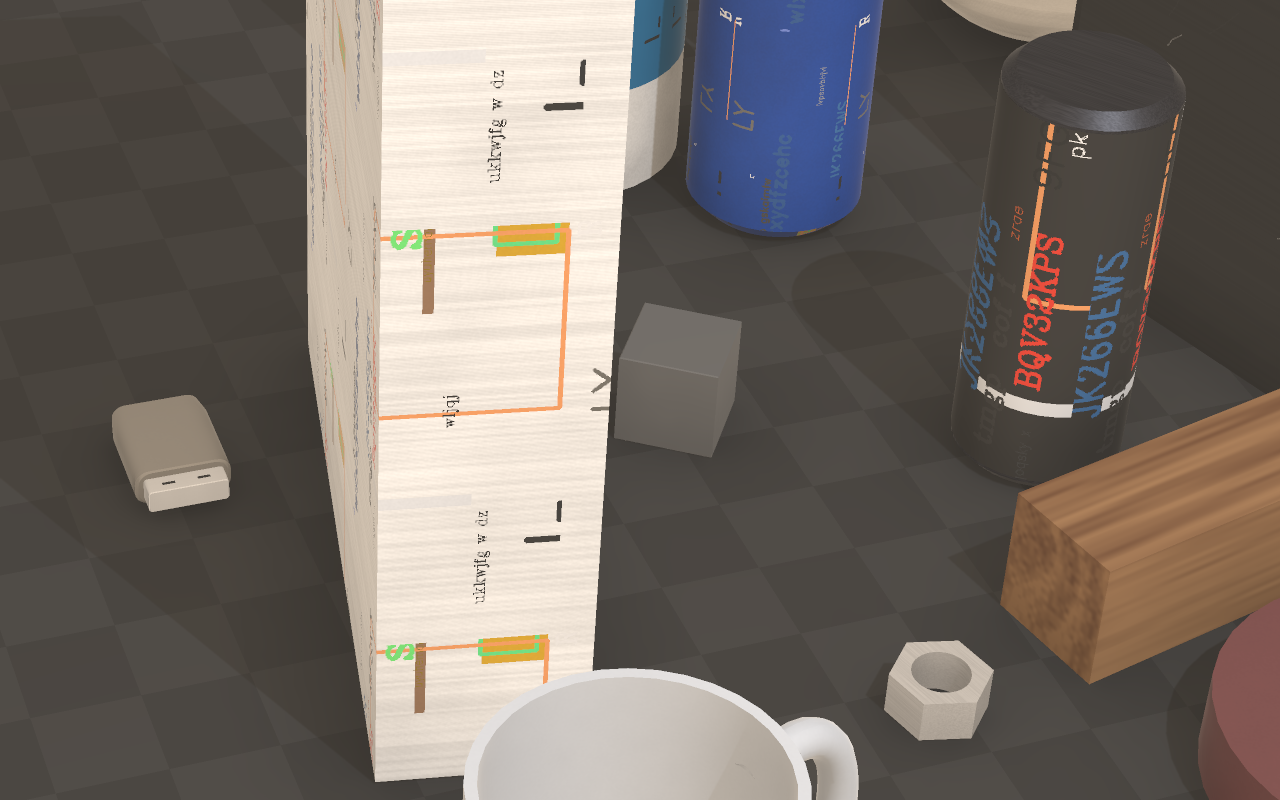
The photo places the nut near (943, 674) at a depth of 0.896 m.
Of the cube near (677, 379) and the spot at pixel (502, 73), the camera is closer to the spot at pixel (502, 73).
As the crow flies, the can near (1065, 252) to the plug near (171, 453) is 0.268 m.
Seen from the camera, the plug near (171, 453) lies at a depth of 0.947 m.
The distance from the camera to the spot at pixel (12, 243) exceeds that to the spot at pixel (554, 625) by 0.216 m.
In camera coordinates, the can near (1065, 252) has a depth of 0.921 m.
